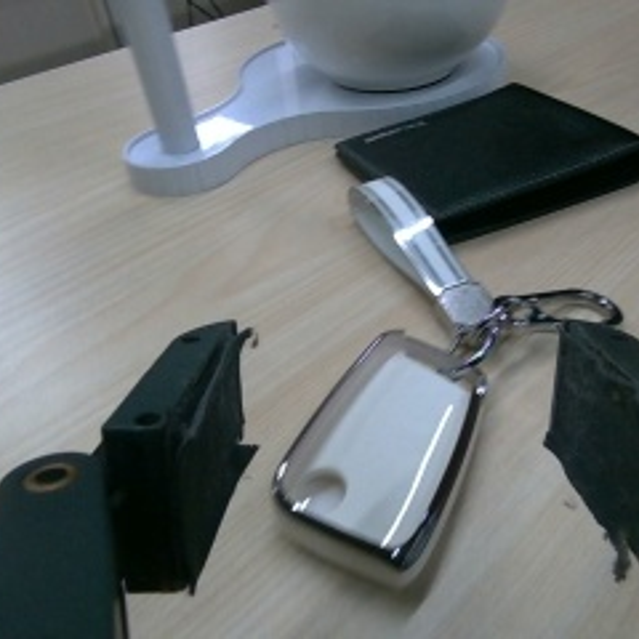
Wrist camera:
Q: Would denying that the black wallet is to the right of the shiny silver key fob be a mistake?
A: yes
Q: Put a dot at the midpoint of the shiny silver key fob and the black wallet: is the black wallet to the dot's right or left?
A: right
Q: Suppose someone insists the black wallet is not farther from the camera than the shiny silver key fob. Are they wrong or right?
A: wrong
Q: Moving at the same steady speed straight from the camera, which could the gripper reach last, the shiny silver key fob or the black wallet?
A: the black wallet
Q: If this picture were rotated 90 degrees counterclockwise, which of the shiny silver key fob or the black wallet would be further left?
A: the black wallet
